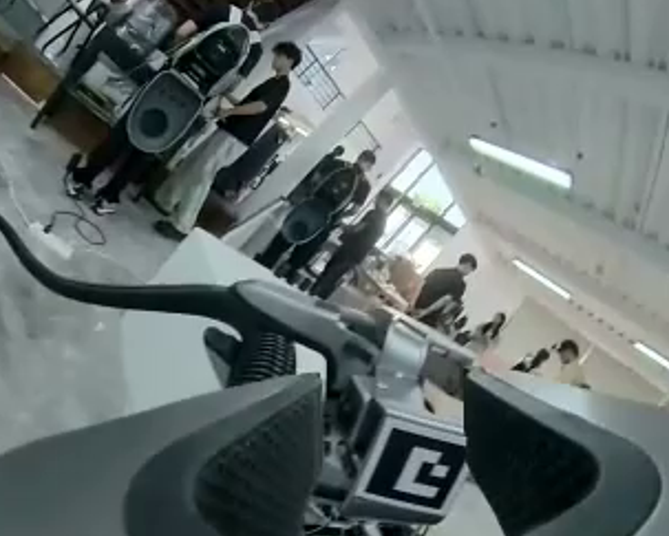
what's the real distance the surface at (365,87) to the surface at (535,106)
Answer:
1.85m
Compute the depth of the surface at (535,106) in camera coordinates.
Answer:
2.35m
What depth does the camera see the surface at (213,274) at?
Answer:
1.18m
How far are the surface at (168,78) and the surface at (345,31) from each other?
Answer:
2.35m
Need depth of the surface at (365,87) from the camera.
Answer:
3.34m
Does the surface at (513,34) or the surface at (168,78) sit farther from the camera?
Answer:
The surface at (513,34)
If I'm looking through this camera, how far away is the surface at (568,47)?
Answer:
1.58m
